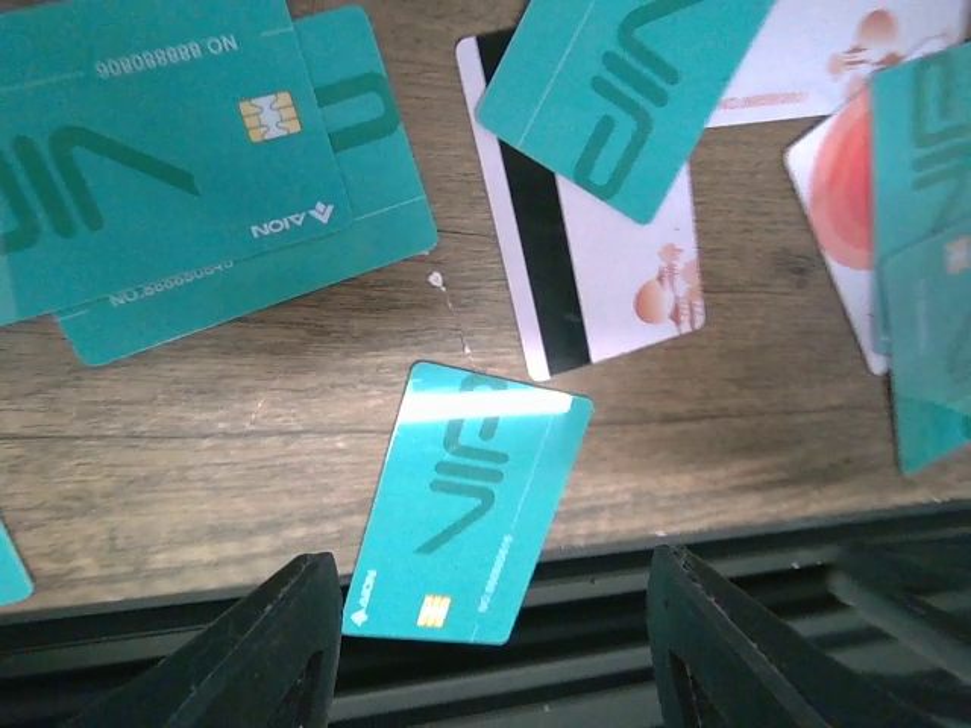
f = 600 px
How far must the end effector move forward until its tips are level with the sleeved teal plastic card at x=921, y=97?
approx. 11 cm

Which way is the sleeved teal plastic card at x=921, y=97, left or right of the gripper jaws?
right

Distance of the teal credit card at x=483, y=448 from the gripper fingertips?
approx. 7 cm

In its own camera frame, must the tool tip rise or drop to point straight at the sleeved teal plastic card at x=921, y=97?
up

